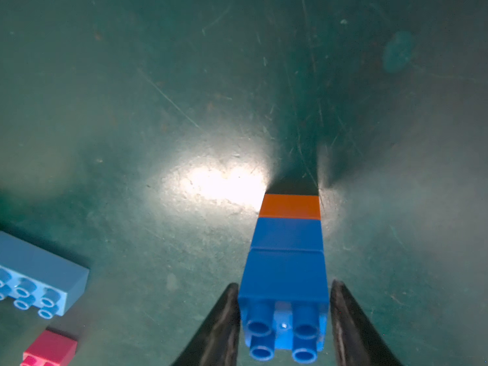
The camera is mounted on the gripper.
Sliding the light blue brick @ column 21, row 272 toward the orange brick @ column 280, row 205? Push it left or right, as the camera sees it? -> right
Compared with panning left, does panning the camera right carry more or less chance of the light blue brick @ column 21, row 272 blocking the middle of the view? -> less
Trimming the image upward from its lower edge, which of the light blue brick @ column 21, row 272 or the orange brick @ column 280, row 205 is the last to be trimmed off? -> the orange brick
